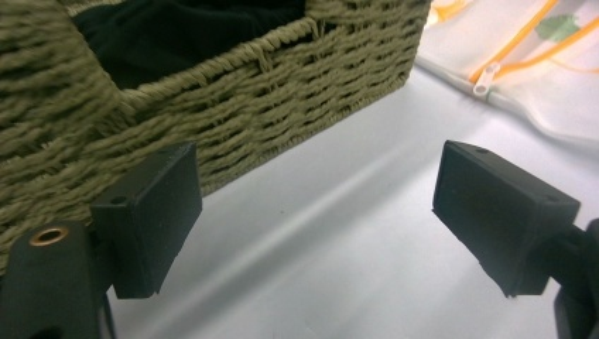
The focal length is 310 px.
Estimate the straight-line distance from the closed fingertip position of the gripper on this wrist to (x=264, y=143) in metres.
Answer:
0.058

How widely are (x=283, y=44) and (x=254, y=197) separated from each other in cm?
7.6

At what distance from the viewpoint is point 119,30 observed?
0.102 m

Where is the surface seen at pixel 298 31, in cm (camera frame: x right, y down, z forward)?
(0.0, -5.8, 12.8)

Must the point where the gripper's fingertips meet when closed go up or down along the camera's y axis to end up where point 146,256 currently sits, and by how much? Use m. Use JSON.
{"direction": "down", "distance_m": 0.025}

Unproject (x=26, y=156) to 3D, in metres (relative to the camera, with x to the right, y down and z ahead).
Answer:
(-0.087, -0.004, 0.097)

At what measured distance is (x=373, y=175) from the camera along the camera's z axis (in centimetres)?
16.7

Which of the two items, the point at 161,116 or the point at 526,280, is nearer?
the point at 526,280

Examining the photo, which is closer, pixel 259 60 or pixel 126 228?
pixel 126 228

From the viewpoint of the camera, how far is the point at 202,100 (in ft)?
0.395

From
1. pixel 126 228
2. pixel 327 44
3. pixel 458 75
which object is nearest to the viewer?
pixel 126 228

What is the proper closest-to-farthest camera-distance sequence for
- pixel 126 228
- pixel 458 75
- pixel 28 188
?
pixel 126 228 → pixel 28 188 → pixel 458 75

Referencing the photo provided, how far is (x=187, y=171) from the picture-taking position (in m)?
0.092

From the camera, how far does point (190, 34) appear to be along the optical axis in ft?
0.353

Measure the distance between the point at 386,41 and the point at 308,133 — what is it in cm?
6.8

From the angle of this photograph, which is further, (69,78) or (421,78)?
(421,78)

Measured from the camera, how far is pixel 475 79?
201mm

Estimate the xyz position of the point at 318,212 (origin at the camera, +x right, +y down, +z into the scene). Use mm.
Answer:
(9, 21, 154)

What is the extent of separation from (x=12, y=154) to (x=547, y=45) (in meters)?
0.320

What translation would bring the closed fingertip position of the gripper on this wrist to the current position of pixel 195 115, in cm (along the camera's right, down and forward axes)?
(-4.7, -1.7, 1.6)

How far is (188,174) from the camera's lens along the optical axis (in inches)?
3.67

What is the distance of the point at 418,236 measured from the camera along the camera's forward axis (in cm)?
14.3

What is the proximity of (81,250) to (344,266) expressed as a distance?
0.333 feet

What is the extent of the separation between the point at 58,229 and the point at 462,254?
0.147 metres

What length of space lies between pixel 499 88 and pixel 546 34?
0.311 feet

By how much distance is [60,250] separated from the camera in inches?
2.41

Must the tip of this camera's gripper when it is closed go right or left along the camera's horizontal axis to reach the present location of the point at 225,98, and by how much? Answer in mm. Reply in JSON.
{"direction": "left", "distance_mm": 35}
